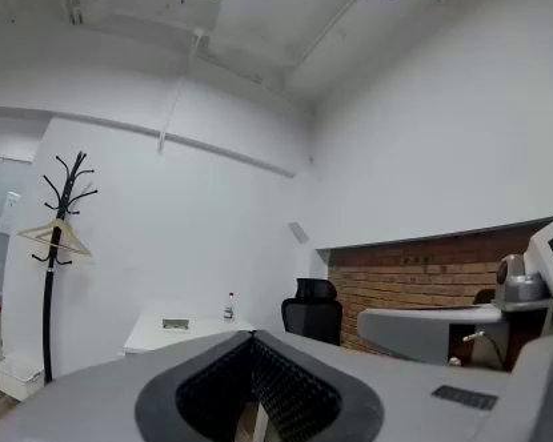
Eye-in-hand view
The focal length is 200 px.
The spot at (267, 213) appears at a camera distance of 1.86 m.
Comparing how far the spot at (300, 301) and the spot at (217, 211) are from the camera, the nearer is the spot at (300, 301).
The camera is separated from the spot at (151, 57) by 1.51 m.
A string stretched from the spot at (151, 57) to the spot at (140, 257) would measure 2.02 m.
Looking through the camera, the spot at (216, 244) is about 1.58 m away.
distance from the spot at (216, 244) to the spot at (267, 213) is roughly 0.55 m
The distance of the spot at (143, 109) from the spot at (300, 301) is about 2.05 m.
